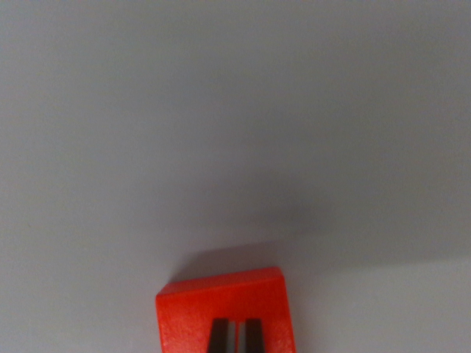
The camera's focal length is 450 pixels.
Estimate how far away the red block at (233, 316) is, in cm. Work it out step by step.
Physical size ≈ 4.4 cm
Edge pixels: (159, 327), (288, 309)
Size in the image = √((288 − 159)² + (327 − 309)²) = 130 px
Depth = focal length × physical size ÷ size in the image = 450 × 4.4 ÷ 130 = 15.2 cm
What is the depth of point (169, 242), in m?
0.174
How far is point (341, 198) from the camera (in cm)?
17.4
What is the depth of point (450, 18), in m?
0.174
